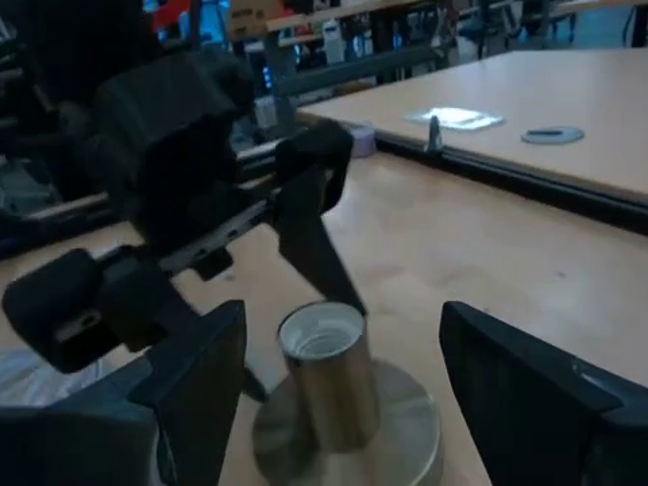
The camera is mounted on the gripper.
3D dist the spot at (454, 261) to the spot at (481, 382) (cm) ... 30.4
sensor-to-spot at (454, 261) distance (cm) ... 38.2
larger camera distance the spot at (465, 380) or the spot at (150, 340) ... spot at (150, 340)
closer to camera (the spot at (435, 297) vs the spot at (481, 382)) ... spot at (481, 382)
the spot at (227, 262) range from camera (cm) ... 24.0
